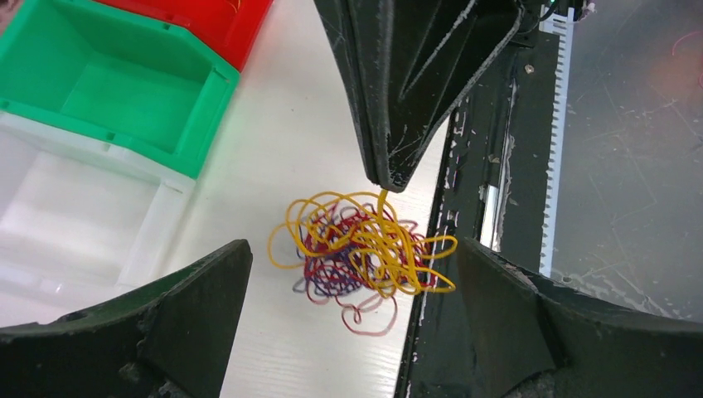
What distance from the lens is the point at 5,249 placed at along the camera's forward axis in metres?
0.333

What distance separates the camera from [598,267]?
37.7 cm

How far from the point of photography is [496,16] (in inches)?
5.01

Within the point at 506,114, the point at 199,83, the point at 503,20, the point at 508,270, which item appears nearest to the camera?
the point at 508,270

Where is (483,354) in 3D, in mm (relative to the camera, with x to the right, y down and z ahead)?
(41, 50, 116)

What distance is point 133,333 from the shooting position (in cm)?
7.0

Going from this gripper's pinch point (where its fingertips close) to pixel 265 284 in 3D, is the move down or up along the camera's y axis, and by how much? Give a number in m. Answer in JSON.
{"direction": "down", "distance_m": 0.064}

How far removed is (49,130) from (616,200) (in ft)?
1.819

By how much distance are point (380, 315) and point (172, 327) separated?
0.285 metres

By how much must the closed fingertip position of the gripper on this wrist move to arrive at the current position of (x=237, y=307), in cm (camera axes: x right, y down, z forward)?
(-4.2, 2.1, -1.8)

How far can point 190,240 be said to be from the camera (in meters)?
0.351

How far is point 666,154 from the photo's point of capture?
0.417 metres

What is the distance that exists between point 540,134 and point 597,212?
0.105 m

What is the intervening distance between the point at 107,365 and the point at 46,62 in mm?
404

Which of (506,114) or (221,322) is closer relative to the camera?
(221,322)

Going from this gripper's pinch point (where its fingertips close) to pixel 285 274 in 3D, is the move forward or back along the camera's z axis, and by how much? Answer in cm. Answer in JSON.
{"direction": "forward", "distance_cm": 20.2}

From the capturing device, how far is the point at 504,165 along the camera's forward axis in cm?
39.7

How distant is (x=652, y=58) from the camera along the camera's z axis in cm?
45.0

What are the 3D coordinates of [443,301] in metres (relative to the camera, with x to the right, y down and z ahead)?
(0.086, 0.101, 0.357)

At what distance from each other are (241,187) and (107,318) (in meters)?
0.307

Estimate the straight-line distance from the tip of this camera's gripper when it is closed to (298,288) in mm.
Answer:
218

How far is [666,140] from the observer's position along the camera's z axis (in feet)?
1.383

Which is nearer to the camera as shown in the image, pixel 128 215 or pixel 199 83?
pixel 128 215

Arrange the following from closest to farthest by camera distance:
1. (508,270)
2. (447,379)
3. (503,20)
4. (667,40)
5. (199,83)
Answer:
(508,270), (503,20), (447,379), (199,83), (667,40)

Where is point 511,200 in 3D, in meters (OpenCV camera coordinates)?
(0.167, 0.000, 0.386)

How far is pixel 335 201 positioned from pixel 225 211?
111mm
